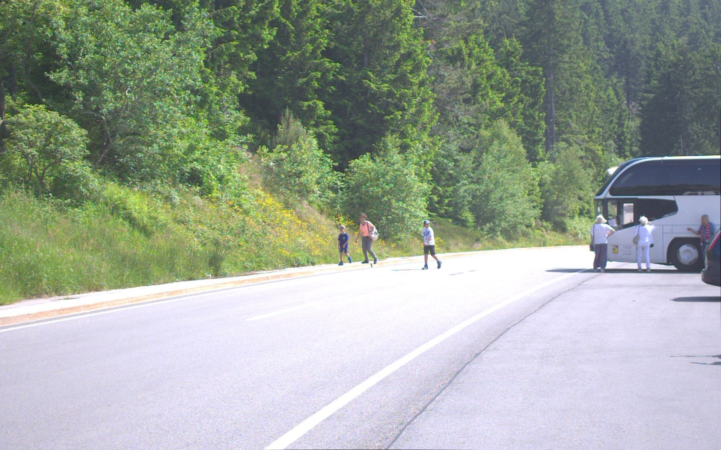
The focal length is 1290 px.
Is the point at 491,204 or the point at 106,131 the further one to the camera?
the point at 491,204

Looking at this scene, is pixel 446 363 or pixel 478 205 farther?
pixel 478 205

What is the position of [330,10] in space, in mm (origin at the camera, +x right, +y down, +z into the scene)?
(-1490, -11319, 69771)

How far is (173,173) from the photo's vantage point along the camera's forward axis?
4104 centimetres

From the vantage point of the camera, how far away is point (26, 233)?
92.9 ft

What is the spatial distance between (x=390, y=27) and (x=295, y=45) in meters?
5.71

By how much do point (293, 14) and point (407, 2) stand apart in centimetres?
650

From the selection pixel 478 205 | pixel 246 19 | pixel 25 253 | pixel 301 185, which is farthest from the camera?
pixel 478 205

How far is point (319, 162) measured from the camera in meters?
52.1

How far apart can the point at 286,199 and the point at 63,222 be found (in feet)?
65.2

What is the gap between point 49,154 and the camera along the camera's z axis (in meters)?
32.1

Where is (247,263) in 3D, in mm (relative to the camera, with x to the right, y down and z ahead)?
(-3278, 1262, 38141)

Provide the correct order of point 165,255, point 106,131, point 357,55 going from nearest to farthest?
point 165,255 < point 106,131 < point 357,55

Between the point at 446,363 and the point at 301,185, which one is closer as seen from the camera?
the point at 446,363

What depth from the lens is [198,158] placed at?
4126cm

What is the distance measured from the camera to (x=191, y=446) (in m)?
8.53

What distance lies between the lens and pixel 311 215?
50.5m

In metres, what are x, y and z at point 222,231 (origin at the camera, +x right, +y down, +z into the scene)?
(-4.15, 0.35, 39.49)

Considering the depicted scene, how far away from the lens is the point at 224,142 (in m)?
42.9

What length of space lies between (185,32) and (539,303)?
83.7ft

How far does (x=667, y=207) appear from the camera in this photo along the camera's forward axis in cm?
3805

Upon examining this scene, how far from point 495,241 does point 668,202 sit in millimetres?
33047

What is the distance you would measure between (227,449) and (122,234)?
24.4 m
